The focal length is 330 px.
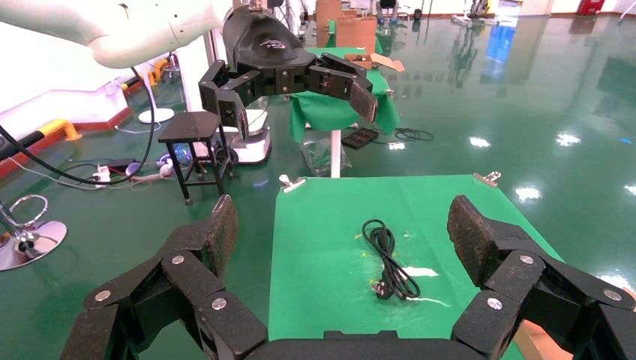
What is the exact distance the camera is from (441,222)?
77.8 cm
